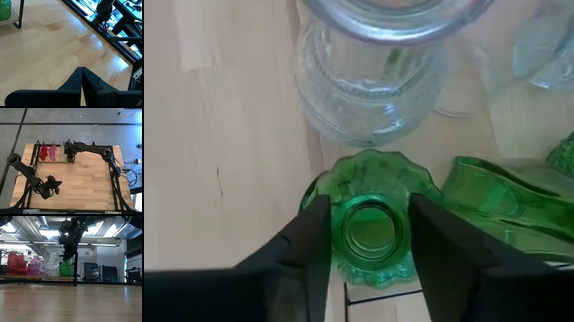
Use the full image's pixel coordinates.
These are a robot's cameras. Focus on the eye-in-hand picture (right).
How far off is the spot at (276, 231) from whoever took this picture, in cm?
23.2 cm

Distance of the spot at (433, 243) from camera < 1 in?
no

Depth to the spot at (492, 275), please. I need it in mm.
58 mm

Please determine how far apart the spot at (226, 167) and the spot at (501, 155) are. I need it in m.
0.219 m

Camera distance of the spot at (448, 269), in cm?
7.4 cm

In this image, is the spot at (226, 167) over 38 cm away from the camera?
no

